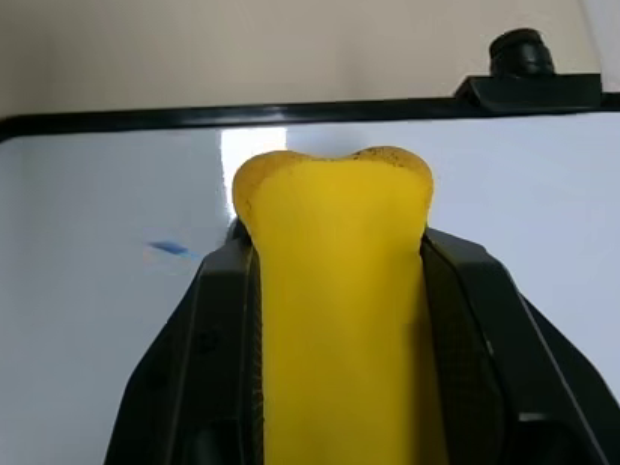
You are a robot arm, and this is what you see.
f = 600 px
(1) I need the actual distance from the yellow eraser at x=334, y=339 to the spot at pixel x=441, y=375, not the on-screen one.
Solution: around 1.6cm
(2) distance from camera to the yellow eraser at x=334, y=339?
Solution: around 8.8cm
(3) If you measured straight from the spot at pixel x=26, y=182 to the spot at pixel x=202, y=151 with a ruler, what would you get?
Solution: around 3.2cm
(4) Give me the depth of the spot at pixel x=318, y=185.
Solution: around 9.5cm
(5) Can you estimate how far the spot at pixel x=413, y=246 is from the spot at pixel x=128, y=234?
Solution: around 5.0cm
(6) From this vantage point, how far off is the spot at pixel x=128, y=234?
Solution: around 10.5cm
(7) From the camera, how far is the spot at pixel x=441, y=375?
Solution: around 8.8cm
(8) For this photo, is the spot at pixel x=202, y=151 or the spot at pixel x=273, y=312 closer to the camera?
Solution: the spot at pixel x=273, y=312
